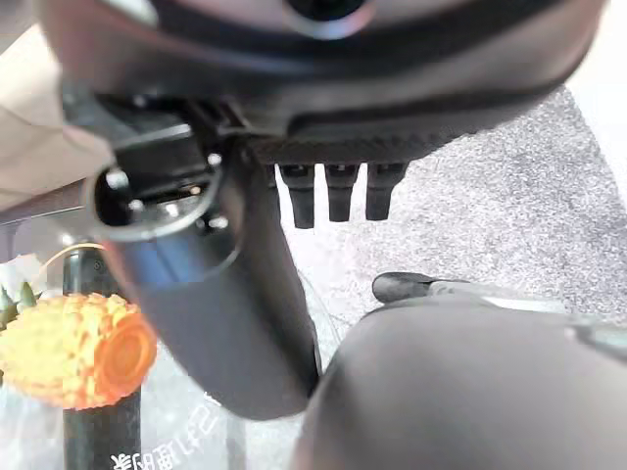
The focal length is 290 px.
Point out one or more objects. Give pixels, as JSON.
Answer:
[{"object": "pineapple", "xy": [72, 351]}]

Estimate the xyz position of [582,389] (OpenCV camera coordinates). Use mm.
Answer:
(106, 56, 115)

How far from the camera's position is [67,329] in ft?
0.87

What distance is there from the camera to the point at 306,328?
78mm

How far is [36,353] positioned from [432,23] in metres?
0.37

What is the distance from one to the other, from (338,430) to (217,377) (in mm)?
39

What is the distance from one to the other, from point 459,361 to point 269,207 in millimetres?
81

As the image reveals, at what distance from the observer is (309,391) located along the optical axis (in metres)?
0.09

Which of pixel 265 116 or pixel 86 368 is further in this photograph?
pixel 86 368

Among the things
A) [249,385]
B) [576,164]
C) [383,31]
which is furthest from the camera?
[576,164]

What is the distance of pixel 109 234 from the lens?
0.159 ft

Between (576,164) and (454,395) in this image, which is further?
(576,164)

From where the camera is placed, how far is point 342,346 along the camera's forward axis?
0.12 meters

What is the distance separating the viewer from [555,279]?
1.742ft

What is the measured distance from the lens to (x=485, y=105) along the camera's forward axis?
0.05 metres

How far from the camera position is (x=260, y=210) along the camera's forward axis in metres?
0.06

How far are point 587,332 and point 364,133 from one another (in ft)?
0.39

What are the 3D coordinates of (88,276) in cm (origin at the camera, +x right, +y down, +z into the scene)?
(-28.5, 4.1, 38.3)
